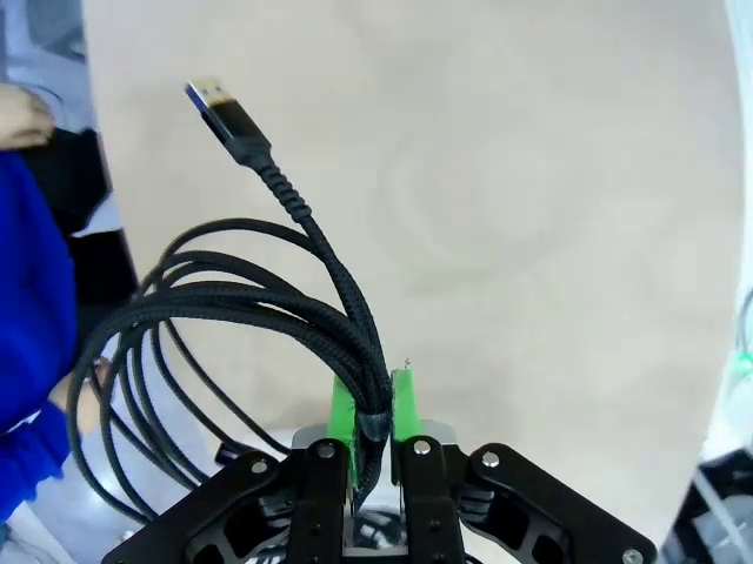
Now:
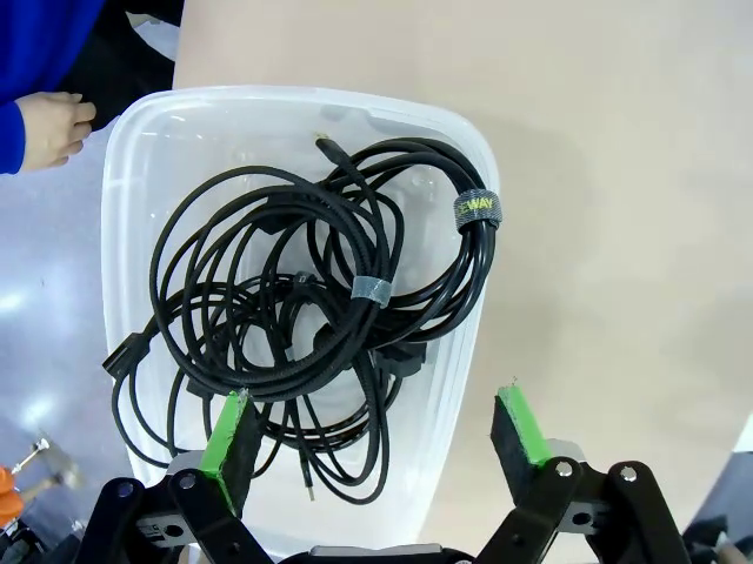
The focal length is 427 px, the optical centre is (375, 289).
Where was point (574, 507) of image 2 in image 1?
on the gripper
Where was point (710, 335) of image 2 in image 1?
[635, 451]
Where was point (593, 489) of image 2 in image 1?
on the gripper
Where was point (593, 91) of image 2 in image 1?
[502, 347]
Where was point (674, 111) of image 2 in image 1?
[578, 330]
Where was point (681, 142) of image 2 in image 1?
[587, 351]
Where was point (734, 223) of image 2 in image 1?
[646, 381]
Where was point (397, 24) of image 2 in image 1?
hidden
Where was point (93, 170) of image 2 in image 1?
hidden
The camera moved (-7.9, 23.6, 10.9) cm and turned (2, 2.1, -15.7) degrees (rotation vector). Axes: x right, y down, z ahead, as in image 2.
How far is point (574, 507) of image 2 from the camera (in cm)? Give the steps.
Same point in image 1: it moves with the camera, so can't triangulate
Depth ≈ 8.8 cm
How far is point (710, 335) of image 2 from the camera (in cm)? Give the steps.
Same point in image 1: (635, 451)
Lens distortion: too large to triangulate
Depth ≈ 30.1 cm
